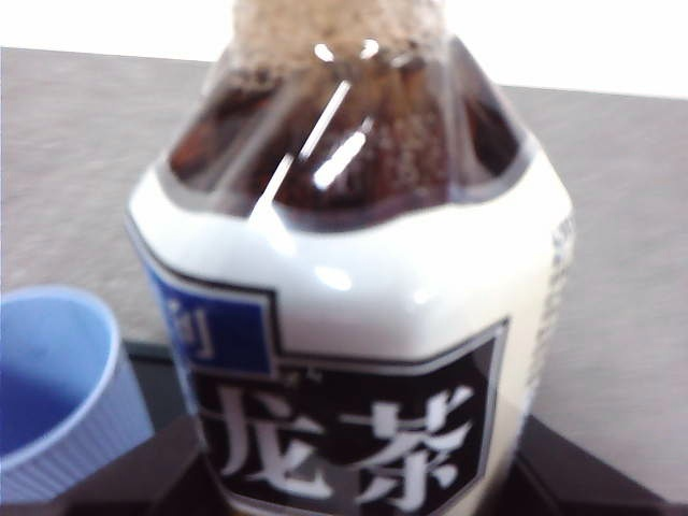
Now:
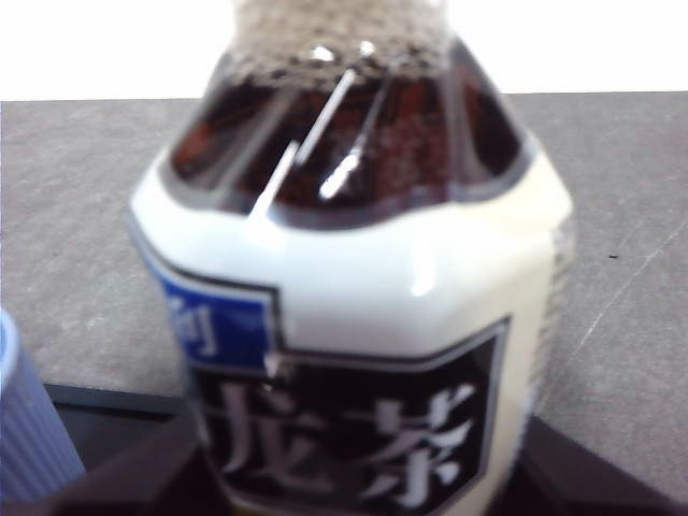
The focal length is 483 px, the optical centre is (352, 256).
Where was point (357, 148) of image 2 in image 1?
moved
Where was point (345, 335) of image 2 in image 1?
moved
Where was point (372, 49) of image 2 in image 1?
moved
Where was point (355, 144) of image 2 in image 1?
moved
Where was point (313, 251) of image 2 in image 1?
moved
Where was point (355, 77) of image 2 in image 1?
moved
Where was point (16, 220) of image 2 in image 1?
[25, 184]
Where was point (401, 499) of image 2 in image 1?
moved
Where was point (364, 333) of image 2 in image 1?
moved
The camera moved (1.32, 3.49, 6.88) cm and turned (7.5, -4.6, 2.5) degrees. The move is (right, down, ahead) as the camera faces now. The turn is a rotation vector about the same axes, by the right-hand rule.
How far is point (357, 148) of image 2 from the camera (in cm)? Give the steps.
In image 1: it moved, so can't triangulate
Estimated depth ≈ 4.3 cm
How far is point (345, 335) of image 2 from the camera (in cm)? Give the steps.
In image 1: it moved, so can't triangulate
Estimated depth ≈ 4.0 cm
